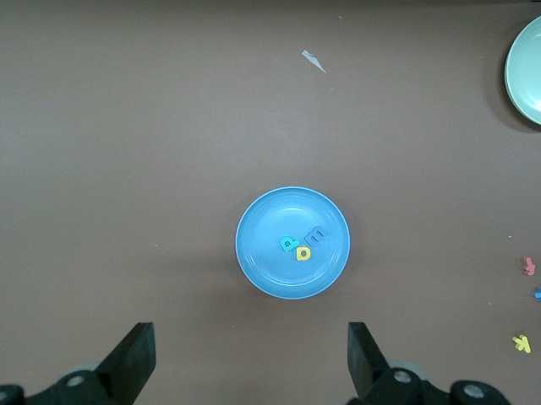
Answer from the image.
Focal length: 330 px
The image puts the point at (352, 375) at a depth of 0.142 metres.
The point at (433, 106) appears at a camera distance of 0.573 metres.
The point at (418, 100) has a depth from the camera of 0.573 metres.
